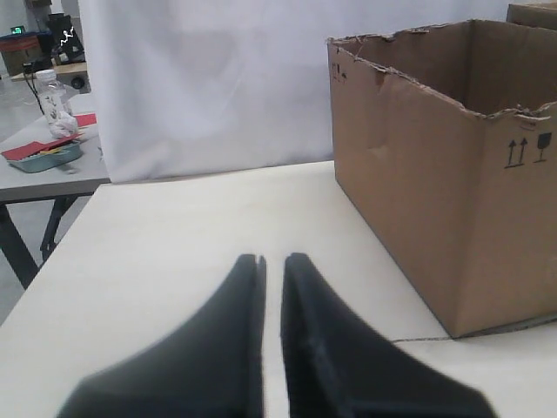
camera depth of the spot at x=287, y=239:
50.4 centimetres
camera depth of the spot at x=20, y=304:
44.9 centimetres
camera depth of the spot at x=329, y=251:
47.5 centimetres
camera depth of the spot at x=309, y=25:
59.4 centimetres
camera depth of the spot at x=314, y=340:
7.3 centimetres
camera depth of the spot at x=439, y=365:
33.2 centimetres
